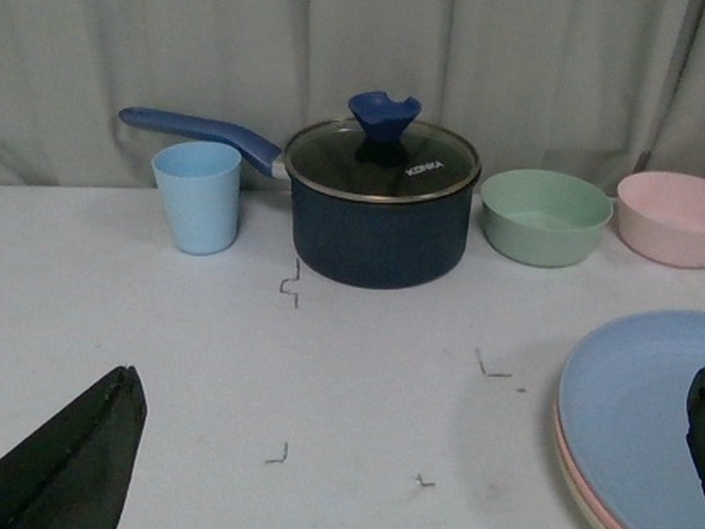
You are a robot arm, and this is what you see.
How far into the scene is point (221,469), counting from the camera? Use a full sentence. Looking through the camera, point (221,469) is about 0.406 meters away.
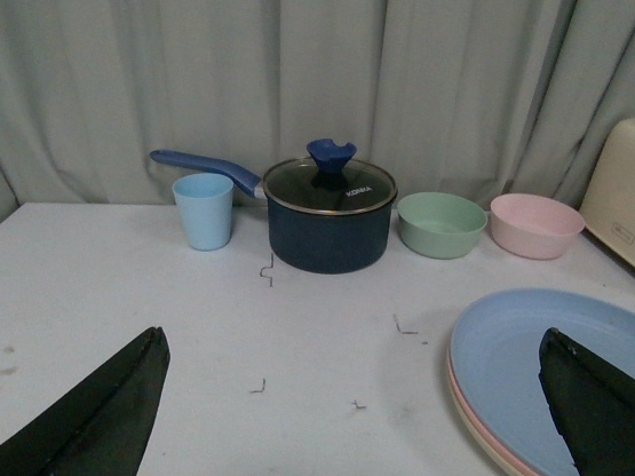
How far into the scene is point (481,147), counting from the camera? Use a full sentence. Looking through the camera, point (481,147) is about 0.653 meters away.
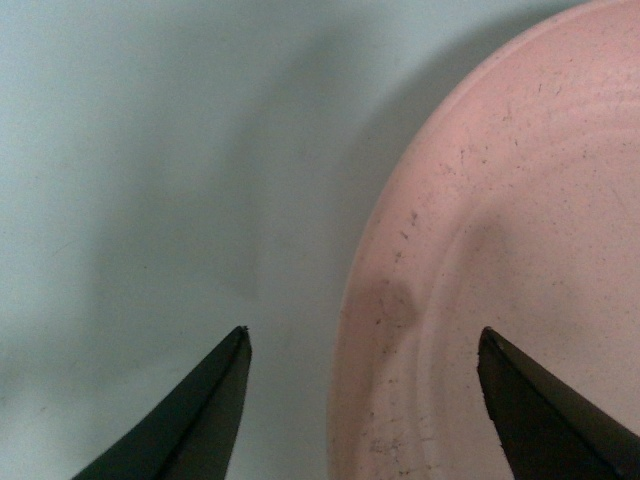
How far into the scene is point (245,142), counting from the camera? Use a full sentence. Looking through the camera, point (245,142) is about 0.116 meters away.
